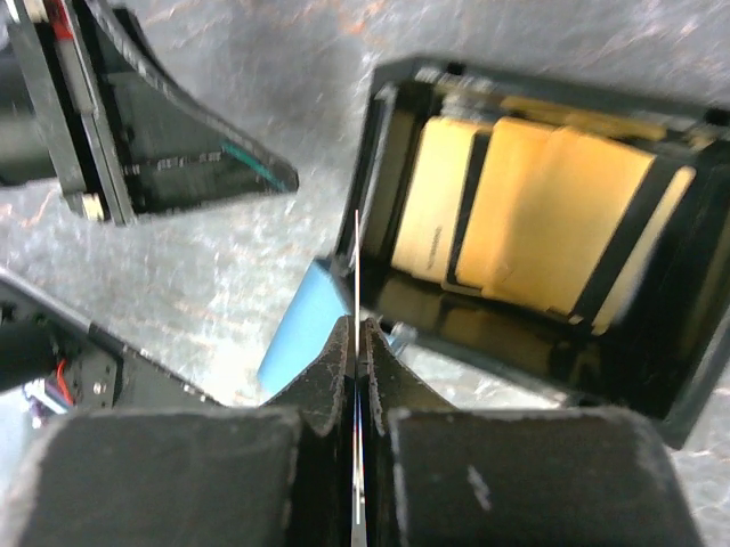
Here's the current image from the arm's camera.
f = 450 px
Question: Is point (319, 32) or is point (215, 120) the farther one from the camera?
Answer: That would be point (319, 32).

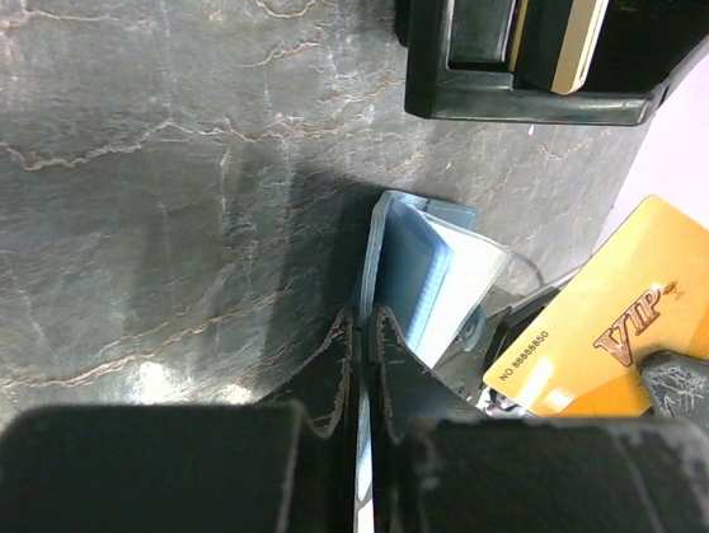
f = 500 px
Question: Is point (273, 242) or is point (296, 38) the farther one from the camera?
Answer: That would be point (273, 242).

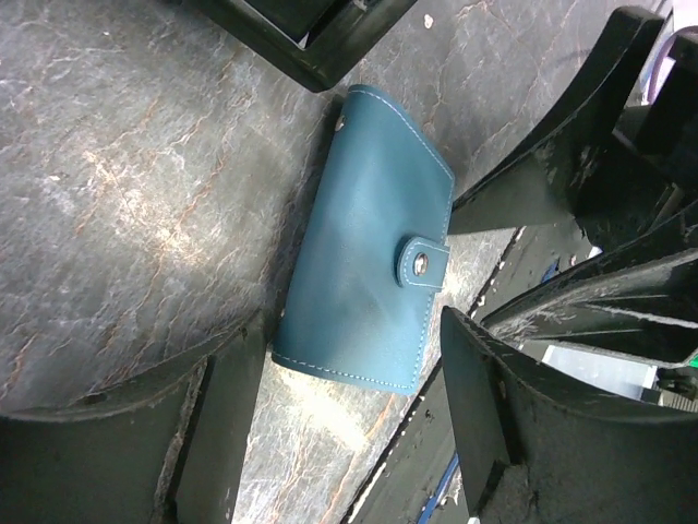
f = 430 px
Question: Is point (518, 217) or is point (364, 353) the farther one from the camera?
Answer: That would be point (518, 217).

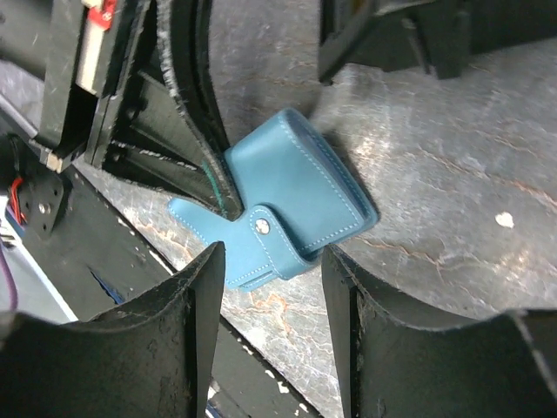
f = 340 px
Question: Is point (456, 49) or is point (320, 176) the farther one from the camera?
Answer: That would be point (320, 176).

